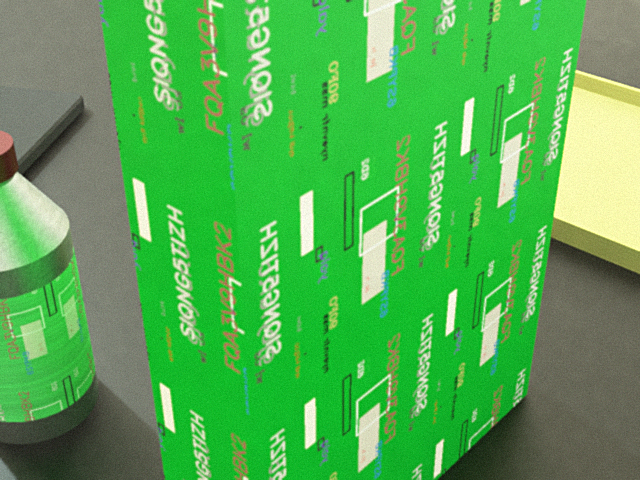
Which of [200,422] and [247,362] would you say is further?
[200,422]

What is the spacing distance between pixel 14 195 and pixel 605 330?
32.8cm

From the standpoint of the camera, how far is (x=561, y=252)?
618 mm

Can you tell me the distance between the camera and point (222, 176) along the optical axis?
27.4 centimetres

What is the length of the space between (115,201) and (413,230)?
36.1 cm

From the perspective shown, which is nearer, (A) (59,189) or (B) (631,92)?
(A) (59,189)

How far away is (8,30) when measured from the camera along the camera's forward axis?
92.8cm

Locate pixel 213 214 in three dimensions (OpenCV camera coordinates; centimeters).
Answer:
(-3.1, -0.7, 28.5)

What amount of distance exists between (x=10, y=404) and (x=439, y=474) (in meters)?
0.21

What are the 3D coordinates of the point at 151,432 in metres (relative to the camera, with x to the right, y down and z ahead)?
(-0.084, 0.096, 0.490)

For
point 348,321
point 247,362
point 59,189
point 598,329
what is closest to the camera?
point 247,362

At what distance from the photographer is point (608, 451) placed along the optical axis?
47.7 cm

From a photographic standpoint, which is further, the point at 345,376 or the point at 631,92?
the point at 631,92

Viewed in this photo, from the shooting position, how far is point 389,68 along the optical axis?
30.7 centimetres

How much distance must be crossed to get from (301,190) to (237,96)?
0.152ft

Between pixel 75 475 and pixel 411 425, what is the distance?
0.546ft

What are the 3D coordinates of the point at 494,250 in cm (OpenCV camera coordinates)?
(7.4, 0.4, 41.5)

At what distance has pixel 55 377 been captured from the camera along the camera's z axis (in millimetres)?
470

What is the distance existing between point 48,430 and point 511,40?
0.29 meters

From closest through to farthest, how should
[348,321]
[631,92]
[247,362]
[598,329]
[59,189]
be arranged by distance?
[247,362], [348,321], [598,329], [59,189], [631,92]

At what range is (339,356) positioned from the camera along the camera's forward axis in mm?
351

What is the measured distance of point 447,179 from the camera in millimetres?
361

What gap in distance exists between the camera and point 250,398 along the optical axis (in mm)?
318
